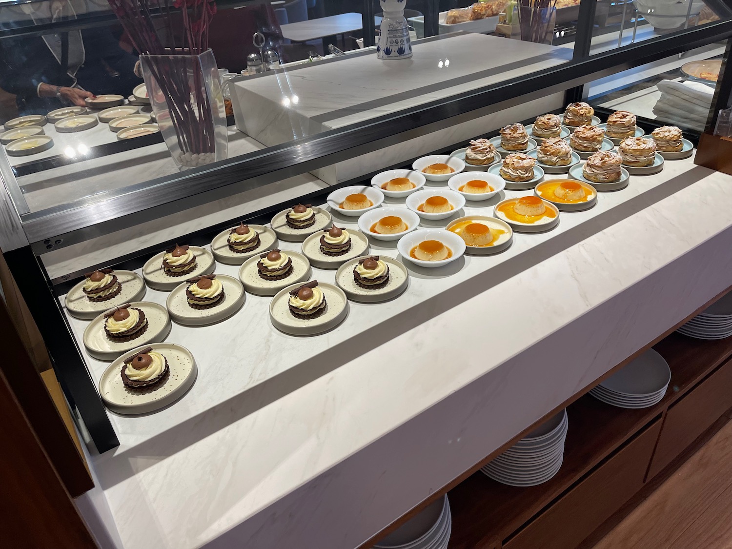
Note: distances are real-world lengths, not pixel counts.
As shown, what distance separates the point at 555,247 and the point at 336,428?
0.83 metres

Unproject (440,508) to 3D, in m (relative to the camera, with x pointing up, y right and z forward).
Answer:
(-0.58, 0.19, 1.30)

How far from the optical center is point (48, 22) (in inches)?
43.4

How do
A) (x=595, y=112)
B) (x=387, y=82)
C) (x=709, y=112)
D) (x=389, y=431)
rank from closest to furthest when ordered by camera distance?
1. (x=389, y=431)
2. (x=387, y=82)
3. (x=709, y=112)
4. (x=595, y=112)

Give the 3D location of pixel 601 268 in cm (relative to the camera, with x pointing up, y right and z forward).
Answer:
(2, 61, 137)

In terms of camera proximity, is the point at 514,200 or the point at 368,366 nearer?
the point at 368,366

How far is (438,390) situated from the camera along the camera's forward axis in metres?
1.05

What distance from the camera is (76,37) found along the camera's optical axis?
3.81 feet

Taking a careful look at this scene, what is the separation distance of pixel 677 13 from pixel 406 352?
1344 mm

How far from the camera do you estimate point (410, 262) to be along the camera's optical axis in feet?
4.53

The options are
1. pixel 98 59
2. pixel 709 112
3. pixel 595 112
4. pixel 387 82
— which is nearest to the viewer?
pixel 98 59

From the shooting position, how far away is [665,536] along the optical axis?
1.69 metres

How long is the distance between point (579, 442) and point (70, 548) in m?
1.33

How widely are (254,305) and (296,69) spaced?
0.71 metres

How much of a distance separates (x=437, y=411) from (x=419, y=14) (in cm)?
132

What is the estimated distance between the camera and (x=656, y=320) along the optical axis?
1.49 meters

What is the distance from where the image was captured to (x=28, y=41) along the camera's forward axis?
1139 millimetres

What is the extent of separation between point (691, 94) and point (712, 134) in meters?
0.26

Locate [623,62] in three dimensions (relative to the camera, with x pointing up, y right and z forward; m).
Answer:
(0.57, 0.70, 1.42)

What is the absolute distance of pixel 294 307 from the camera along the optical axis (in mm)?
1206

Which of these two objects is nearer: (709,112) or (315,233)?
(315,233)

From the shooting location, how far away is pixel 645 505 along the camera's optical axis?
179 cm

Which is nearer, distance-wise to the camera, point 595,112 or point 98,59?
point 98,59
